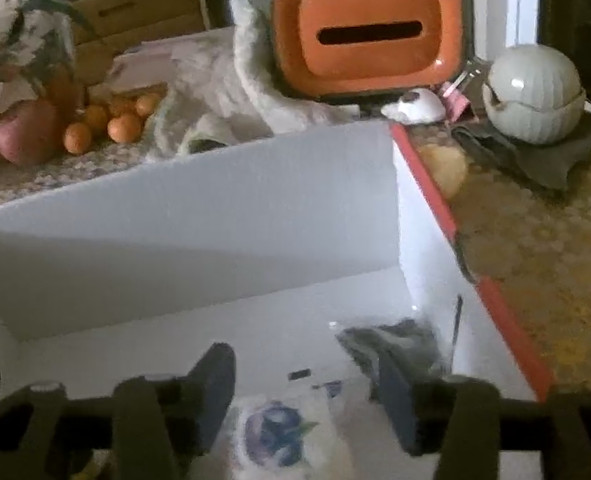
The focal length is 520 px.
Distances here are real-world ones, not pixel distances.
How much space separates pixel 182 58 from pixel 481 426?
53.0 cm

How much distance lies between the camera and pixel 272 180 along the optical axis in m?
0.28

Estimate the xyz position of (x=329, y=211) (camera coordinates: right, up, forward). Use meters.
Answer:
(0.020, 0.016, 0.300)

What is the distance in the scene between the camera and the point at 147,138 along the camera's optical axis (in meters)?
0.50

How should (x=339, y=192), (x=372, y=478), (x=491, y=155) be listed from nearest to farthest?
(x=372, y=478), (x=339, y=192), (x=491, y=155)

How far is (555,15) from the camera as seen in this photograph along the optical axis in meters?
1.40

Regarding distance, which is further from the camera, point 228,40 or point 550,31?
point 550,31

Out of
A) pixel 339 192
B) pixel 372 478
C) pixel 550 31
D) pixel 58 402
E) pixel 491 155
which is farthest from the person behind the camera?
pixel 550 31

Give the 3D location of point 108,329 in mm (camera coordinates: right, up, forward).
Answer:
(-124, -60, 328)

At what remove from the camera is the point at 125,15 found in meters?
1.46

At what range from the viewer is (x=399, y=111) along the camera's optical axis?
473mm

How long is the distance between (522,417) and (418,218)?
7.09 inches

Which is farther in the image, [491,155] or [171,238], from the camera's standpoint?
[491,155]

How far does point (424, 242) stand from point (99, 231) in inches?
7.07

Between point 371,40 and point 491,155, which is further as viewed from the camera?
point 371,40

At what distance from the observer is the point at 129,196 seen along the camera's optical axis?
276mm

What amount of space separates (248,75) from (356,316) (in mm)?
263

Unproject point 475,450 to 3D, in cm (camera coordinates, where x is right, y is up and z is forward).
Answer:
(2.6, -3.1, 6.7)

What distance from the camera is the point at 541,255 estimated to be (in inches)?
12.89

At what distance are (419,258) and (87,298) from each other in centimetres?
20.5

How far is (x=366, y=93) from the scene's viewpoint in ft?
1.61

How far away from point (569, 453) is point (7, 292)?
325 mm

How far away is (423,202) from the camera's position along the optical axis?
23.6 cm
